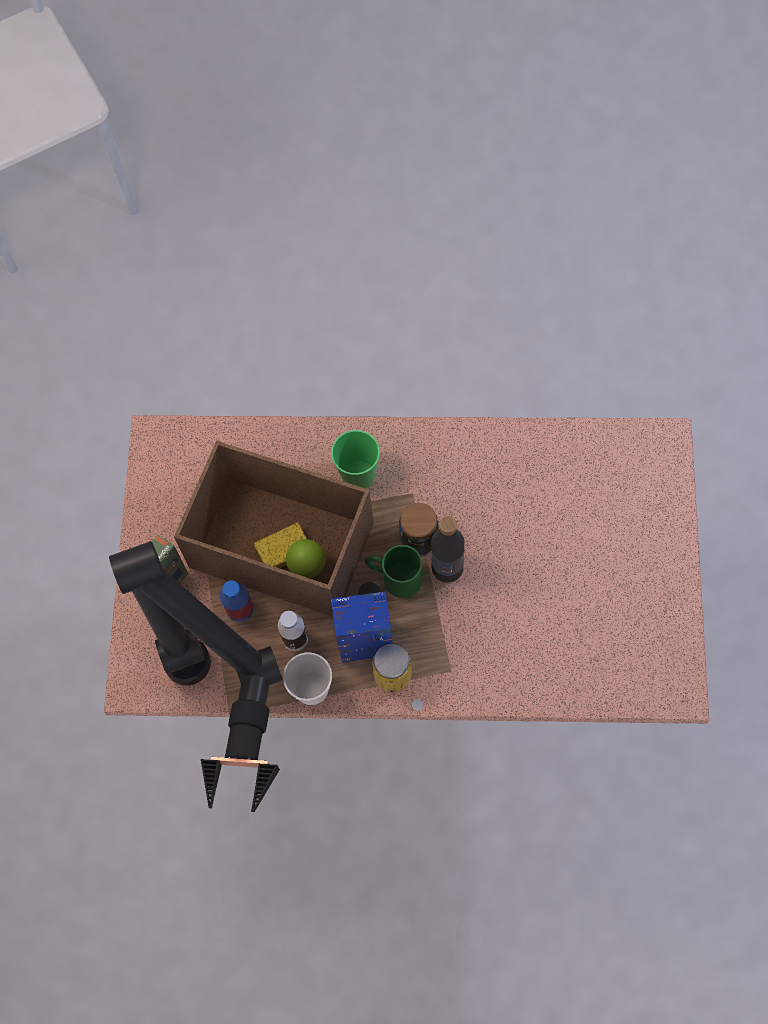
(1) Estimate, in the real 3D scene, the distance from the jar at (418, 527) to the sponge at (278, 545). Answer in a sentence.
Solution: From the jar at (418, 527) to the sponge at (278, 545) it is 0.27 metres.
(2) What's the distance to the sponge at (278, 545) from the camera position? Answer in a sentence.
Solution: The depth of the sponge at (278, 545) is 2.69 metres.
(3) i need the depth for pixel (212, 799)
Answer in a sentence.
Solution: The scene depth at pixel (212, 799) is 2.43 metres.
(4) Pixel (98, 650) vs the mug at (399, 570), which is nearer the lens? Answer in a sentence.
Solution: Of the mug at (399, 570) and pixel (98, 650), the one nearer the lens is the mug at (399, 570).
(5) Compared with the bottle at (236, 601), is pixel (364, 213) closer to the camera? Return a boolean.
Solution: false
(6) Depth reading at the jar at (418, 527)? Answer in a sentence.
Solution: The camera sees the jar at (418, 527) at a depth of 2.63 metres.
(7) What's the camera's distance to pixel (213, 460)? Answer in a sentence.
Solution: As far as I can tell, pixel (213, 460) is 2.62 metres from the camera.
